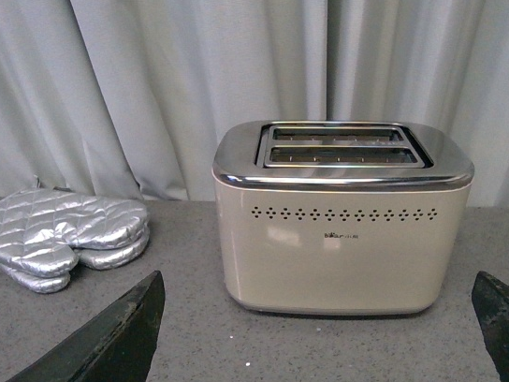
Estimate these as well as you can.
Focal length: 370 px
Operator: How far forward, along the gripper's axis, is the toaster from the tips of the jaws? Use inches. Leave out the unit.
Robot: 8.0
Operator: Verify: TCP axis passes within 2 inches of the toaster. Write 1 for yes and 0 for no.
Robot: 0
